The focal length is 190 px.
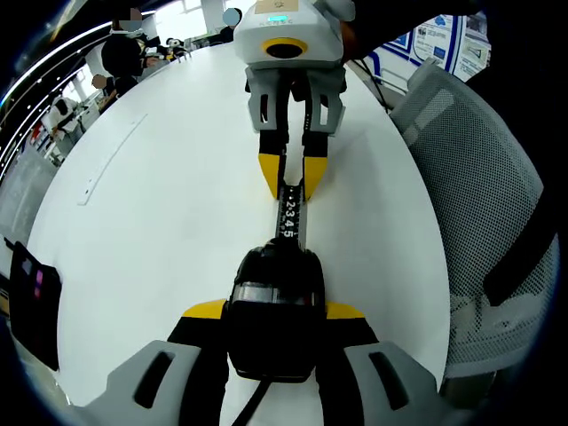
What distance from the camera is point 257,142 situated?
0.250 metres

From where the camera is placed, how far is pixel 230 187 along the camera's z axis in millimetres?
212

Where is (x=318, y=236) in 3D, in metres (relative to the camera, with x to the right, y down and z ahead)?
(0.038, 0.020, 0.179)

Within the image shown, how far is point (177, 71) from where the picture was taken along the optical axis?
2.021ft

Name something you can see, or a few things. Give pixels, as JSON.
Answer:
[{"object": "black tape measure case", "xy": [272, 301]}, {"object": "mesh office chair", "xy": [479, 177]}]

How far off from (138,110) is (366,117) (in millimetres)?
655

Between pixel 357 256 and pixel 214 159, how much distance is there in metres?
0.214

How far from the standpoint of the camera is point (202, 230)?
0.613ft

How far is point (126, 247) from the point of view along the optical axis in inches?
7.00

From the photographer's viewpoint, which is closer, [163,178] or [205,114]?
[163,178]

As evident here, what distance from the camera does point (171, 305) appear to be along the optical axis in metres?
0.147

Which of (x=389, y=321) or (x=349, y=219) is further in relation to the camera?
(x=349, y=219)

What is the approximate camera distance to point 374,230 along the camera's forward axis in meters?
0.179

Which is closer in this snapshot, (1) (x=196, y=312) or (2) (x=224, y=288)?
(1) (x=196, y=312)

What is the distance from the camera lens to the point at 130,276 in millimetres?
160

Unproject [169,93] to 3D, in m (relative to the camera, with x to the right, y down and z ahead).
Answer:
(-0.348, -0.390, 0.430)

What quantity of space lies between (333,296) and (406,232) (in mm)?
110

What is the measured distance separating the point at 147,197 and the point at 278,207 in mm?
183
